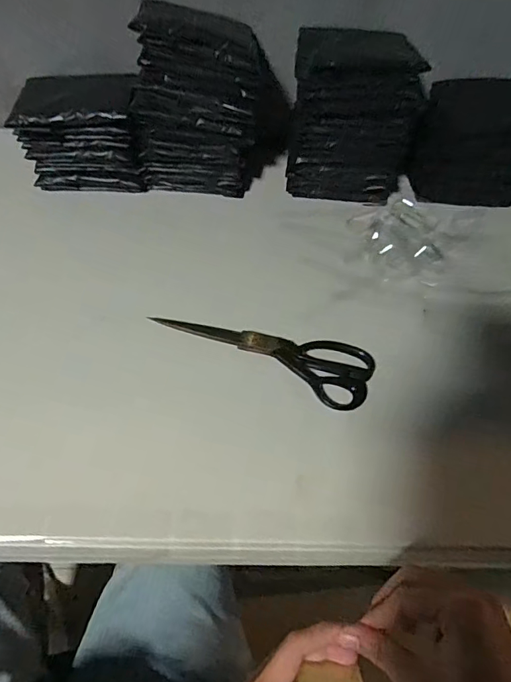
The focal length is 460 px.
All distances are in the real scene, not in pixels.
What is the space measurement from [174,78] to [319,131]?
0.614 feet

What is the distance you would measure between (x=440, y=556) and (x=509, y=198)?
520 millimetres

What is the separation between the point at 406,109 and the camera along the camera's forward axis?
558 mm

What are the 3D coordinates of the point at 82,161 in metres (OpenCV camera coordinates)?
(-0.232, -0.240, 0.611)

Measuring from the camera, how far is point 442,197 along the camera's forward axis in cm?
66.8

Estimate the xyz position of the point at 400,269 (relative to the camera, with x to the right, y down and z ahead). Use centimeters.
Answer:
(18.9, -9.3, 59.4)

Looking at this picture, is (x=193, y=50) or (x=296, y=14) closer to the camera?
(x=193, y=50)

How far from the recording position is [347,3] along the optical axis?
2.200ft

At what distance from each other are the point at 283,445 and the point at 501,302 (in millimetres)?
339

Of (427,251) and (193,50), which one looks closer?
(193,50)

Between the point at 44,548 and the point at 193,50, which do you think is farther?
the point at 193,50

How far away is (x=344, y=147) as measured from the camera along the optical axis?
0.597m

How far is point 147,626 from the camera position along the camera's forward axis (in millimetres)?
509

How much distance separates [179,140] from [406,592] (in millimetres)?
552

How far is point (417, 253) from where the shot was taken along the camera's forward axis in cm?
60.9

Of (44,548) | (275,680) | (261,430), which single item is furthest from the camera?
(261,430)

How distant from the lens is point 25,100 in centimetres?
58.9

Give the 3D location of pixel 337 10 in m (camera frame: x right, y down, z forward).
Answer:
(0.121, -0.487, 0.674)

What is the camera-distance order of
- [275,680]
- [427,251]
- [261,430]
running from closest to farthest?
[275,680] → [261,430] → [427,251]

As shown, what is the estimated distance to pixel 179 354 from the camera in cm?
50.1

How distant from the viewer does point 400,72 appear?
53.4cm

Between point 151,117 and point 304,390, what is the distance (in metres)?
0.386

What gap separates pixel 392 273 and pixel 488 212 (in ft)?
0.683
